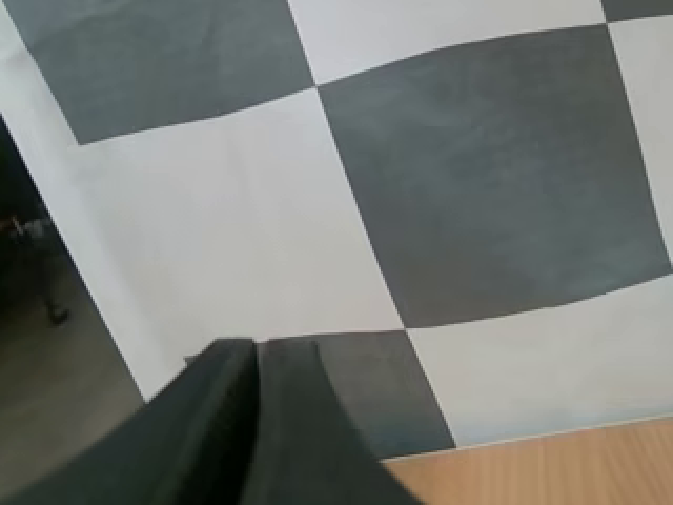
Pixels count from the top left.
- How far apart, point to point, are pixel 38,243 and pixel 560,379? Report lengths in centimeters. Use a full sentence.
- Between pixel 38,243 and pixel 560,379, the distance is 296.5 cm.
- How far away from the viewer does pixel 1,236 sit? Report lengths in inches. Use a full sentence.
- The estimated depth of pixel 1,236 from the camera is 119.3 in.
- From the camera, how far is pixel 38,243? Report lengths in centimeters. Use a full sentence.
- In this image, the depth of pixel 38,243 is roughly 316.9 cm.
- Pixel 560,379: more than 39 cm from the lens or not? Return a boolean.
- True
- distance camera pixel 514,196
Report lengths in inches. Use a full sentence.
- Seen from the camera, pixel 514,196 lies at a depth of 17.5 in.
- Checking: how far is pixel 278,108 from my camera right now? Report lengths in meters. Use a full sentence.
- Relative to the camera, pixel 278,108 sits at a depth of 0.441 m.
